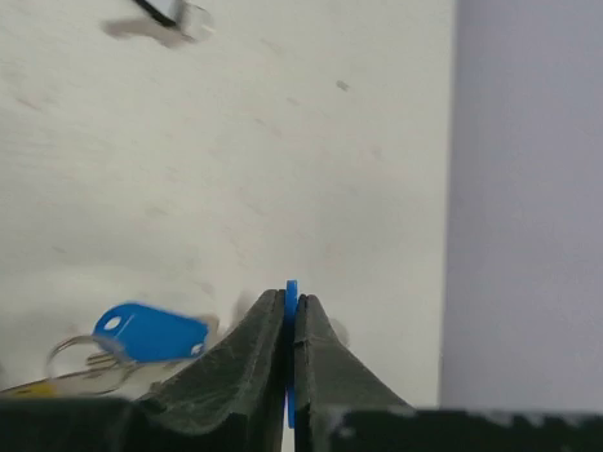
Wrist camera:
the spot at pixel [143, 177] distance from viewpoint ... 11.7 inches.
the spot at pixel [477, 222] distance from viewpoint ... 27.8 inches.
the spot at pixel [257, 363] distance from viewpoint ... 3.7 inches.
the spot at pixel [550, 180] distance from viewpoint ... 26.0 inches.
